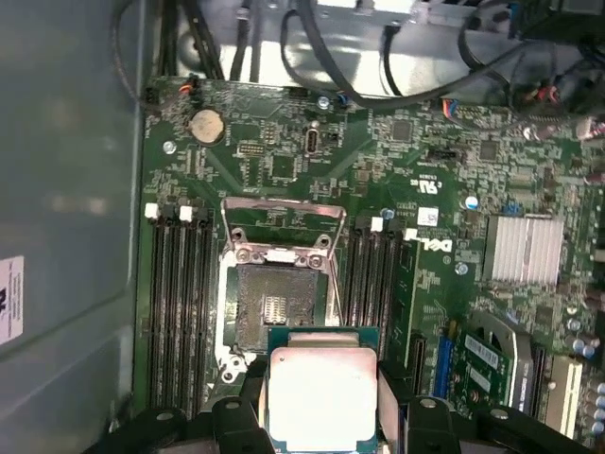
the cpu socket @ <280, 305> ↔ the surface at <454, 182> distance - 5 inches.
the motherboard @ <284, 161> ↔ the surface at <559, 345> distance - 9 inches.
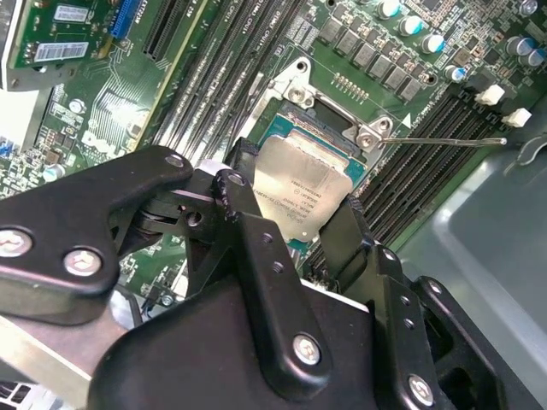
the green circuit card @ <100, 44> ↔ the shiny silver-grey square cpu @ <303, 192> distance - 5 inches.
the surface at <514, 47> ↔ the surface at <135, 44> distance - 8 inches.
